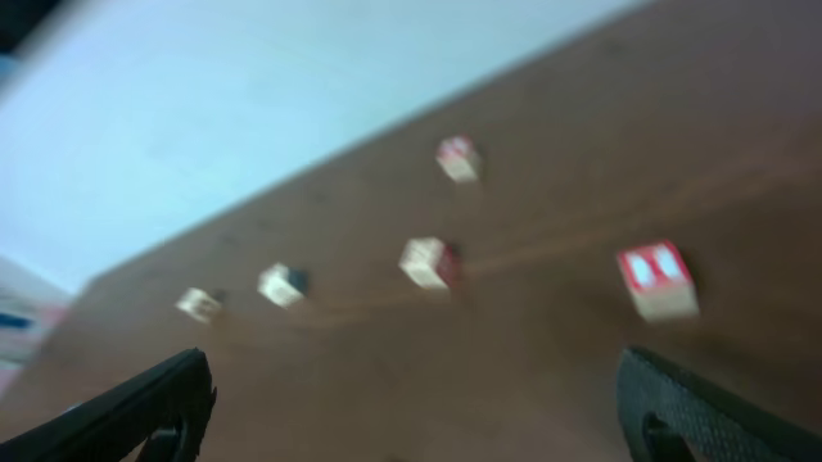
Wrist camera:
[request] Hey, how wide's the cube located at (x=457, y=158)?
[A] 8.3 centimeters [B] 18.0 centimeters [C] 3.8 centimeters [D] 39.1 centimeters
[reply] C
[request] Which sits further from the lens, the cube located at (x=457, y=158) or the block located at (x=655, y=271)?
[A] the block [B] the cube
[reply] B
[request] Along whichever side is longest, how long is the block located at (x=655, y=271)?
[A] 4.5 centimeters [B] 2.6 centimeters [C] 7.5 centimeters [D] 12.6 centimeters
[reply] A
